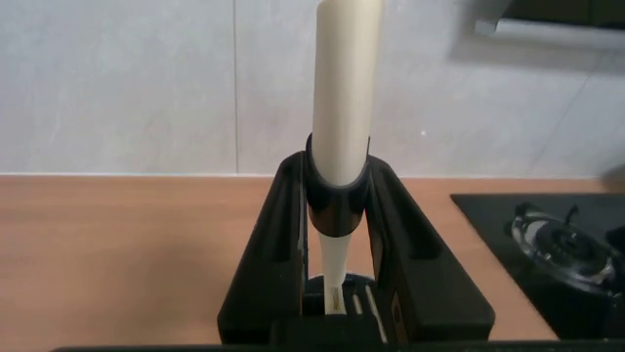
Check which of the spot at pixel (32, 272) and the spot at pixel (176, 43) is farther from the camera.
[a] the spot at pixel (32, 272)
[b] the spot at pixel (176, 43)
b

depth of the burner @ (565, 255)
[a] 3 inches
[b] 6 inches
[c] 26 inches
[d] 12 inches
c

Quick check: how far is the burner @ (565, 255) from the spot at pixel (32, 272)?
[a] 85 inches
[b] 38 inches
[c] 128 inches
[d] 57 inches
b

At what distance from the camera does the spot at pixel (108, 107) appear?
[a] 12 inches
[b] 25 inches
b

When you look at this photo, can you tell me which of the two, the spot at pixel (503, 202) or the spot at pixel (185, 186), is positioned farther away from the camera that took it?
[a] the spot at pixel (185, 186)
[b] the spot at pixel (503, 202)
b

Is the spot at pixel (94, 129) at less than 20 inches from the camera?
[a] No
[b] Yes
a

What's the distance from my viewpoint to the spot at pixel (169, 149)?
[a] 28 inches
[b] 51 inches
[c] 92 inches
[d] 168 inches
a

